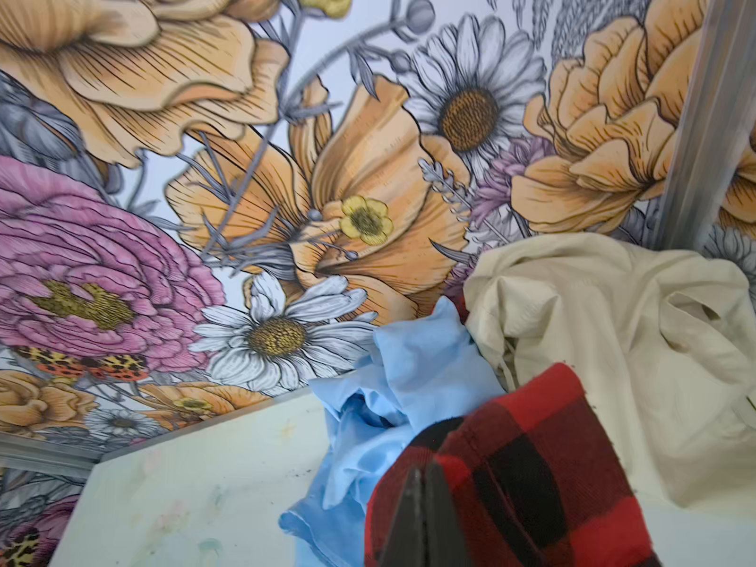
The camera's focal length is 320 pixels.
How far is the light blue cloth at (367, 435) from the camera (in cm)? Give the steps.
Physical span: about 30.3 cm
Edge pixels: (288, 532), (460, 323)
Apparent span = sqrt((460 - 288)^2 + (532 - 323)^2) = 271 px
Depth = focal length * physical span / apparent span = 320 * 30.3 / 271 = 35.8 cm
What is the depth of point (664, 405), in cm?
31.3
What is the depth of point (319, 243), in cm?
37.6
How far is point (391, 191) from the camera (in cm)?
33.7
